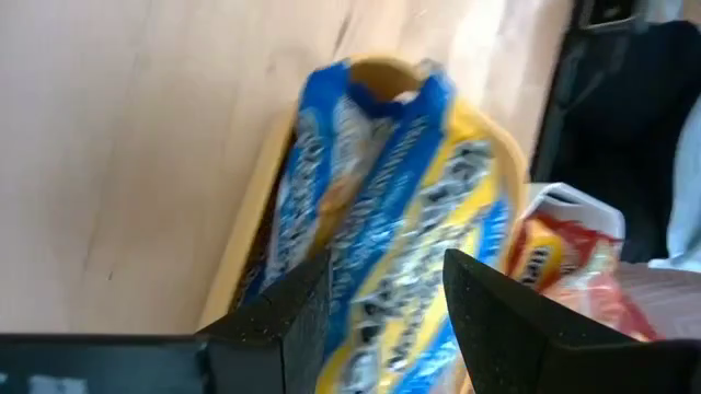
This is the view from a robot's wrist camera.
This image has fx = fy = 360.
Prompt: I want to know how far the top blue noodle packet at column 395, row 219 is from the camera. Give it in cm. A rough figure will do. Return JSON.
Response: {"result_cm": 12}

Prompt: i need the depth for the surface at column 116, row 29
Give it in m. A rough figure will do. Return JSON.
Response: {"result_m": 0.16}

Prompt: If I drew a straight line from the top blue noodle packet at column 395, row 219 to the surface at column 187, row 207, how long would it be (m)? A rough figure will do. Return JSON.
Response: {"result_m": 0.13}

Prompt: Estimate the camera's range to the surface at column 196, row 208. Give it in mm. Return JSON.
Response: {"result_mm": 193}

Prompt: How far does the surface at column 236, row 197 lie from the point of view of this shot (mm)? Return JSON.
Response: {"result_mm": 205}

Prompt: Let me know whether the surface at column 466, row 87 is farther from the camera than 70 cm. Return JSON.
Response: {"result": false}

